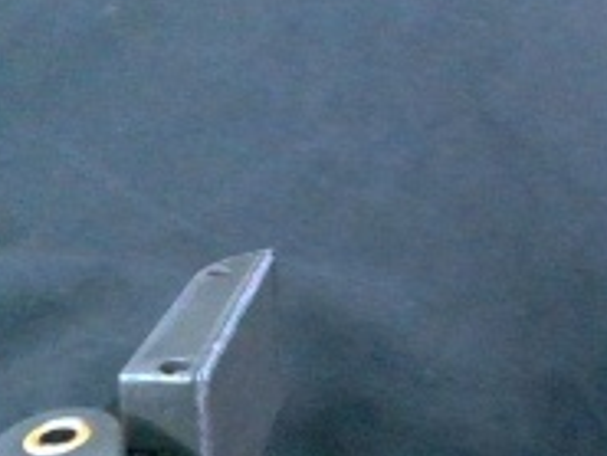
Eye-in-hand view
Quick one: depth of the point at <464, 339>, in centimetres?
14.2 cm
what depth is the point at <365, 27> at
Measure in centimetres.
21.1 cm
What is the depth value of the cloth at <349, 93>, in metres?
0.200 m
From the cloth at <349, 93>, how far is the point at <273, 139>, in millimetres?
25 mm
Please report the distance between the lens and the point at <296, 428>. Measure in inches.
5.5 in
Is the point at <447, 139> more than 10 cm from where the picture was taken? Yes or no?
yes
